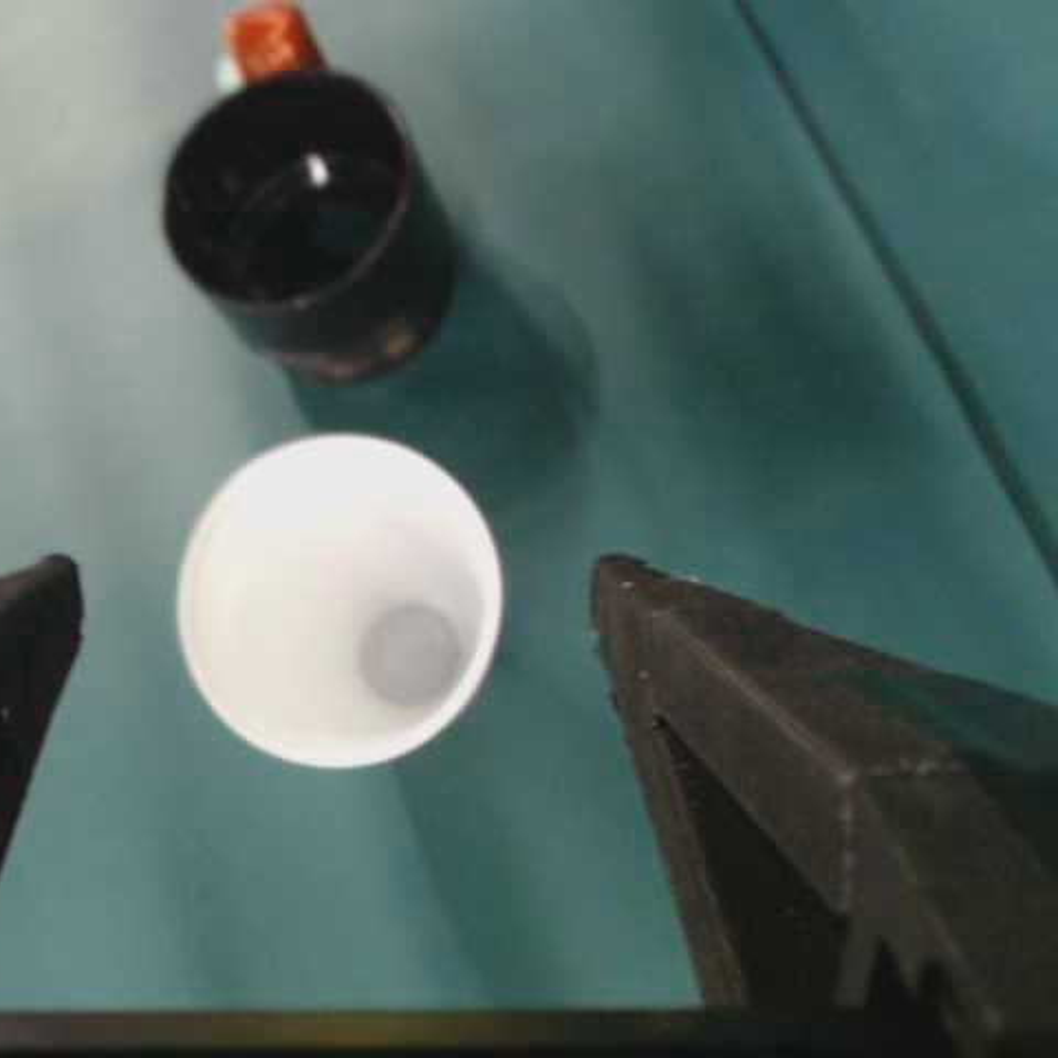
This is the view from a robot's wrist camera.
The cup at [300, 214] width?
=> 69 mm
